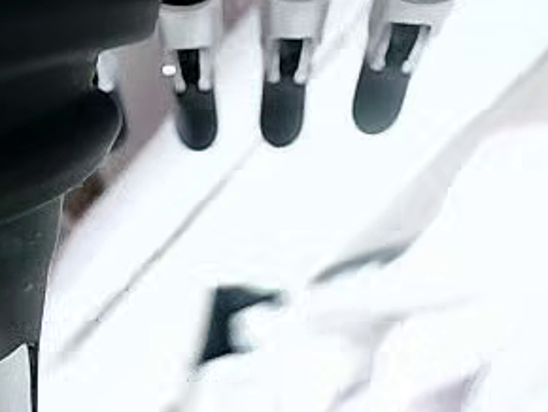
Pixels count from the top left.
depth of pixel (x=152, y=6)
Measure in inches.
2.7 inches.
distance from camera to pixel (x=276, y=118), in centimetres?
19.7 centimetres.
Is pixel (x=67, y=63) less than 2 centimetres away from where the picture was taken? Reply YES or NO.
NO.
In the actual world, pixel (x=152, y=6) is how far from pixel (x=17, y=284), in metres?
0.035 metres.
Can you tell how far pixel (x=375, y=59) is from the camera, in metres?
0.179 metres.
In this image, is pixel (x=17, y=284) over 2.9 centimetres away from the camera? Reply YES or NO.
YES.
